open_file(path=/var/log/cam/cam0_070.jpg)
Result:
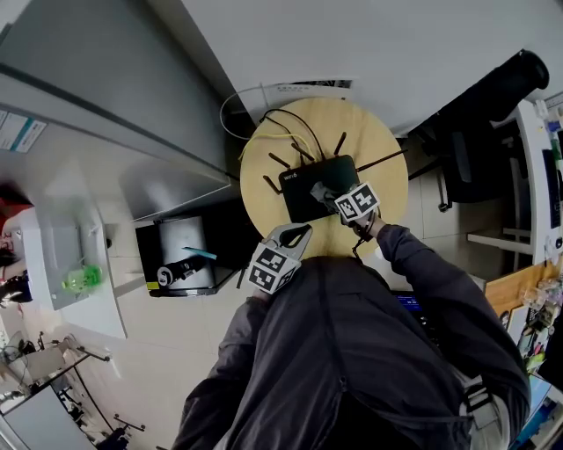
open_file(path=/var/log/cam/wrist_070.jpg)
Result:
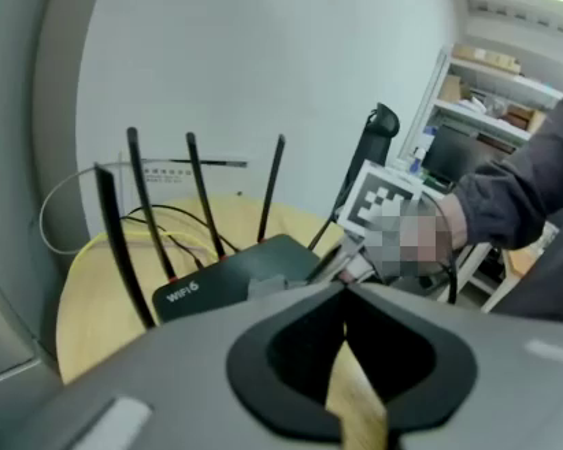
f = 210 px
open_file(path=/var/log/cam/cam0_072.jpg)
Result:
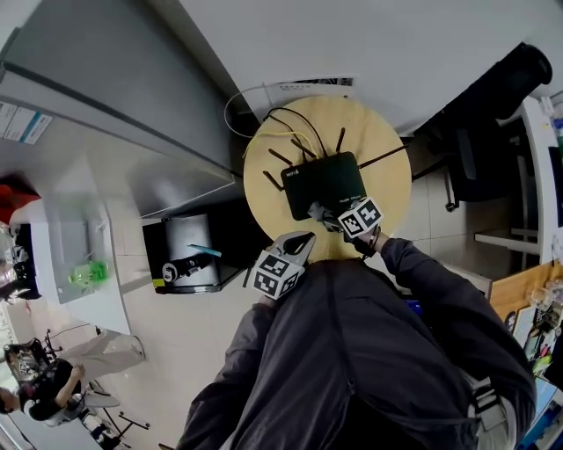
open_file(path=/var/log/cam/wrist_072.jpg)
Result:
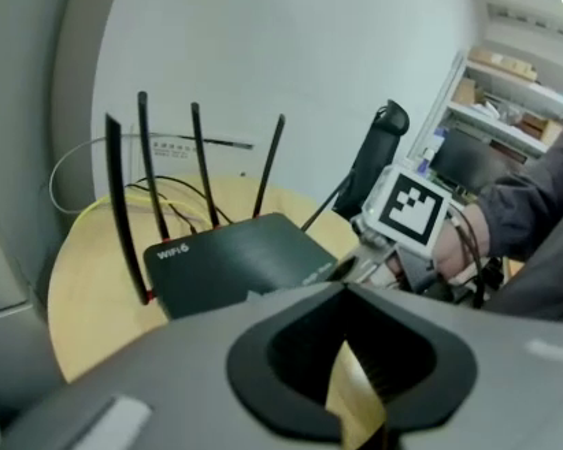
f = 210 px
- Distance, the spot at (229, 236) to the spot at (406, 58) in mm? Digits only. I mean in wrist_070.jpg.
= 1382
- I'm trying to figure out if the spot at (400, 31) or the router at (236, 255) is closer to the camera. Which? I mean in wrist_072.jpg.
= router at (236, 255)
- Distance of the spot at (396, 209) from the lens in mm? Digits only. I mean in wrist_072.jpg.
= 156
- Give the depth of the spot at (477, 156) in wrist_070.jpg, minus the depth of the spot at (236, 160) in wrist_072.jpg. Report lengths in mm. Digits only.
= 396
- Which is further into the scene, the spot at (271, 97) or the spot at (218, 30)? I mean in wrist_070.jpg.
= spot at (271, 97)
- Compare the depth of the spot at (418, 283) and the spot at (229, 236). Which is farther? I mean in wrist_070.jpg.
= spot at (229, 236)
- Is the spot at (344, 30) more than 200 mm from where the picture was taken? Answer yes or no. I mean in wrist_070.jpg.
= yes
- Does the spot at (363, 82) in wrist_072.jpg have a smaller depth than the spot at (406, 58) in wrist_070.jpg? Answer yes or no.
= yes
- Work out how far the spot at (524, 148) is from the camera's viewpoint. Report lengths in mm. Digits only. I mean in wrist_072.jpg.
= 881
